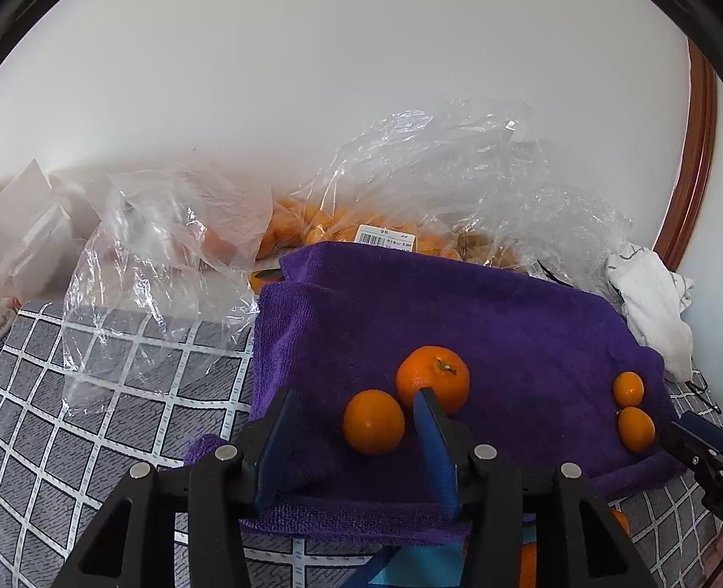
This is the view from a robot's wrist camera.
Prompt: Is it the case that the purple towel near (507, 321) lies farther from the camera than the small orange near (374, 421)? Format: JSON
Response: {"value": true}

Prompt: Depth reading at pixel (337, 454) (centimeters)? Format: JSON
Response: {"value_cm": 12.7}

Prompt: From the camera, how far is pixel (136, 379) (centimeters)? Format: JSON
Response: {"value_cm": 14.9}

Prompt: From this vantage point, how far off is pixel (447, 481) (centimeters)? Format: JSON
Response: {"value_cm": 6.8}

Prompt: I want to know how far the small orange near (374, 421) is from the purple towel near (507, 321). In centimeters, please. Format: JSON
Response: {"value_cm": 18.5}

